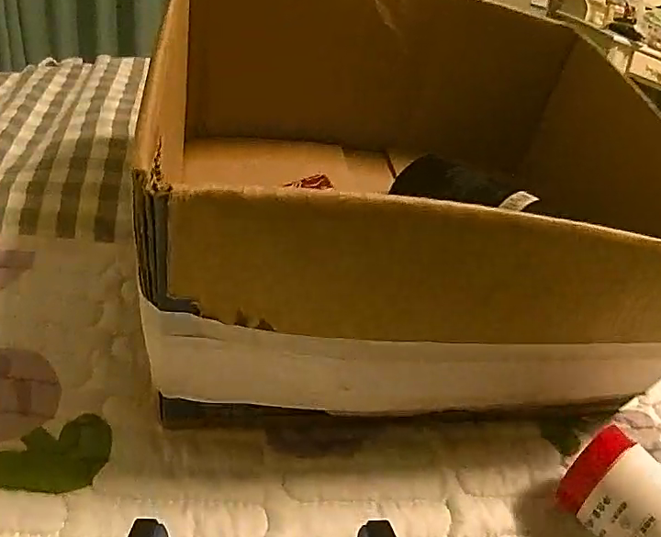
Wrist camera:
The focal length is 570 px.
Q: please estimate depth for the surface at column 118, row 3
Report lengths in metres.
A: 1.813
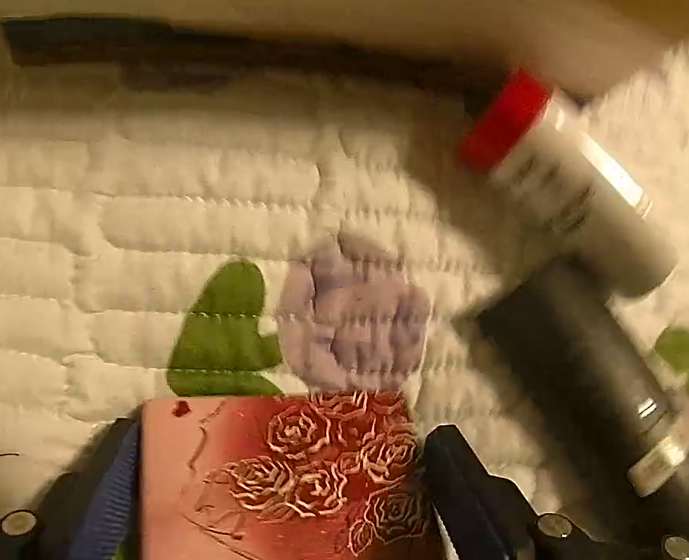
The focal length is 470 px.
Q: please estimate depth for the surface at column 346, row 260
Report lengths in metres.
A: 0.120
